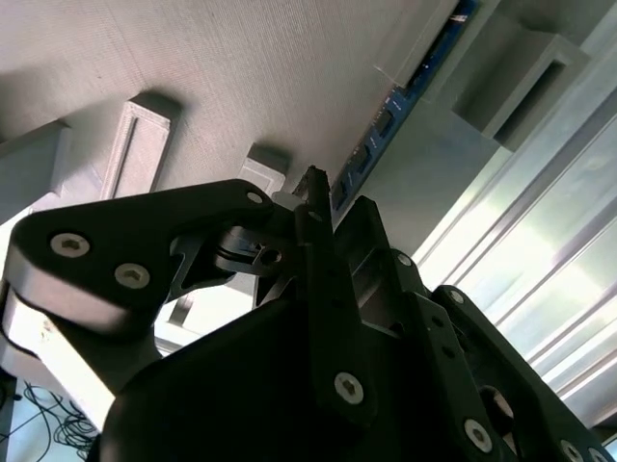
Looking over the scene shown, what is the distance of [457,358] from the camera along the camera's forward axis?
3.34 inches

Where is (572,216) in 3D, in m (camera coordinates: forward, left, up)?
(0.177, -0.124, 0.006)

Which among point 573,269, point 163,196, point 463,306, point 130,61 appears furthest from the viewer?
point 573,269

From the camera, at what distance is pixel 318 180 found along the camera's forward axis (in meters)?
0.141

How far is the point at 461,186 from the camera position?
0.536ft

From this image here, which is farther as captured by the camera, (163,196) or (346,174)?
(346,174)

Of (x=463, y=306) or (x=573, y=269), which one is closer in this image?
(x=463, y=306)

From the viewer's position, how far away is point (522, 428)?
84 millimetres

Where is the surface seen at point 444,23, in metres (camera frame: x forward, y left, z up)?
(0.114, -0.041, 0.062)

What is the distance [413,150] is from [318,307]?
9.7 centimetres

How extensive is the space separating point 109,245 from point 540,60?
0.425 ft

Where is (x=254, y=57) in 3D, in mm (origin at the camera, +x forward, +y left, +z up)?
(138, 19, 62)

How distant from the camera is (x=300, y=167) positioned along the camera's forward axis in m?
0.160

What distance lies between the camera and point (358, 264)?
13.4cm

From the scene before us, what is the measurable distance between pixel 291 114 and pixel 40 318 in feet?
0.359

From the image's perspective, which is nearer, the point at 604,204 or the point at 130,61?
the point at 130,61

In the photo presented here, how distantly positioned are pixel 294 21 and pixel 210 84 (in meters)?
0.038

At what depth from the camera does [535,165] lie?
0.165 metres

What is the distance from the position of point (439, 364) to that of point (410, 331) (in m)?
0.014

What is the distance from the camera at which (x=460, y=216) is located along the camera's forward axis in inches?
7.03

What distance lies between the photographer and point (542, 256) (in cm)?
18.9

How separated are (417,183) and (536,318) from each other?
0.115m

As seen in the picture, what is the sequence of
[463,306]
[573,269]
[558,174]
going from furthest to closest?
[573,269]
[558,174]
[463,306]
